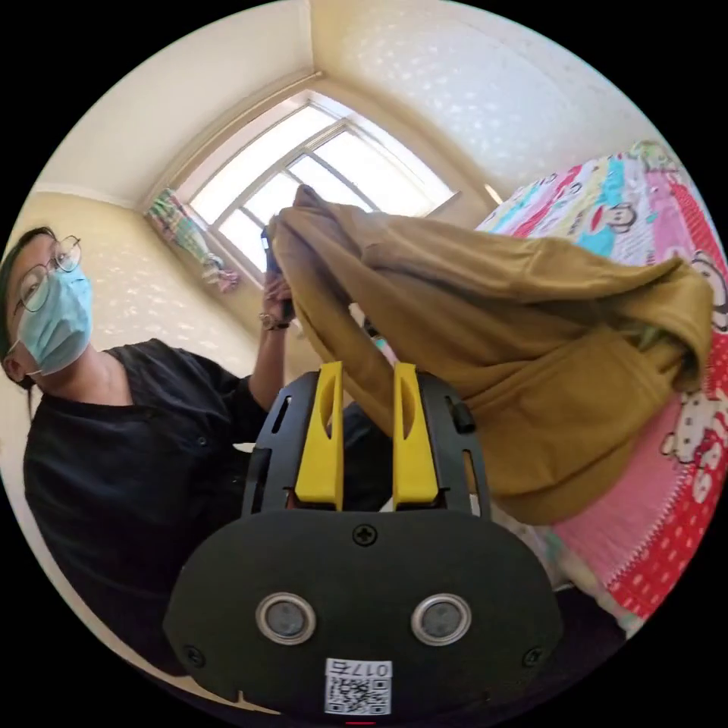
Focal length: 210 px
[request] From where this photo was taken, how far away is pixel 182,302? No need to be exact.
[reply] Roughly 40 in.
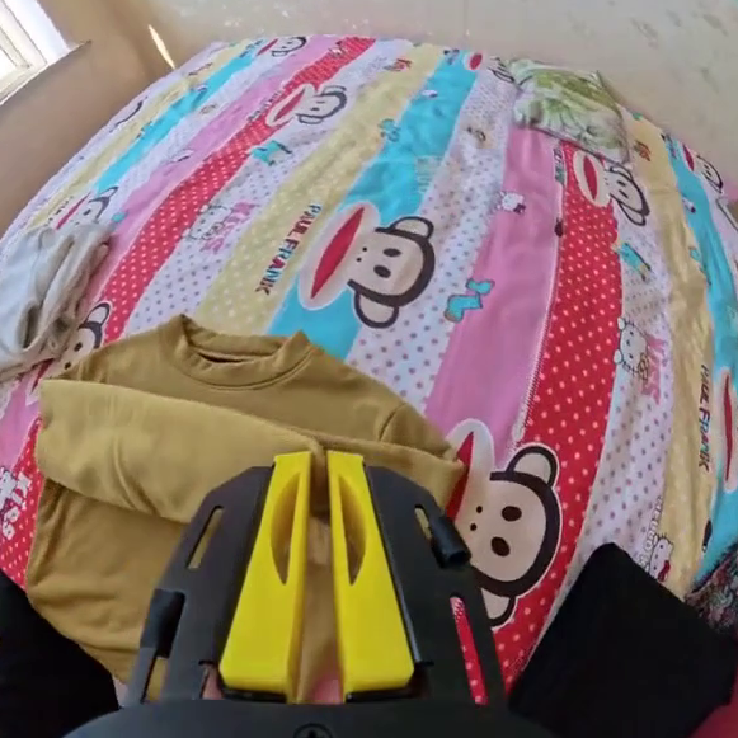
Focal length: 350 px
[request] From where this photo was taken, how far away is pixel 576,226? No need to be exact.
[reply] Roughly 20 in.
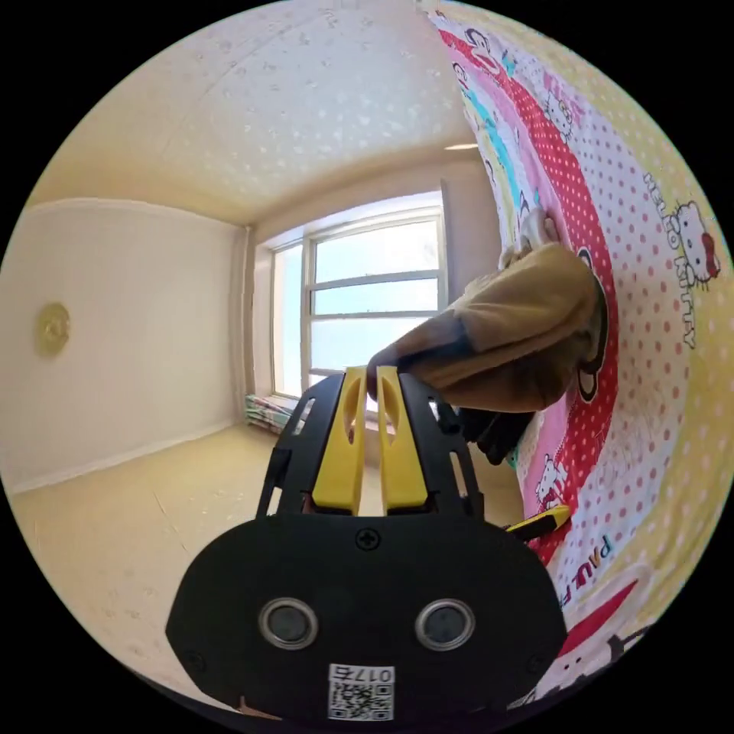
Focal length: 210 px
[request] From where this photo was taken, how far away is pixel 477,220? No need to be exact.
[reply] Roughly 39 in.
